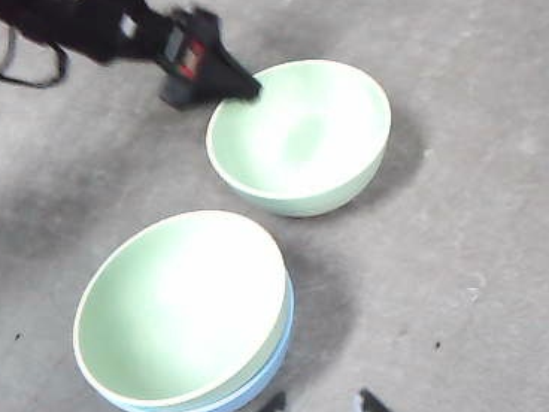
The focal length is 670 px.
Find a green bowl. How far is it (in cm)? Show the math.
Position in the image: (300, 150)
Edge pixels: (236, 191), (373, 81)
Apparent size = √((373 - 236)² + (191 - 81)²) = 176 px
True size ≈ 13.4 cm
Depth = focal length × true size / apparent size = 670 × 13.4 / 176 = 51.0 cm
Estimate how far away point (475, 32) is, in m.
0.597
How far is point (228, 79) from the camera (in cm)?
49.8
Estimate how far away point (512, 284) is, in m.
0.455
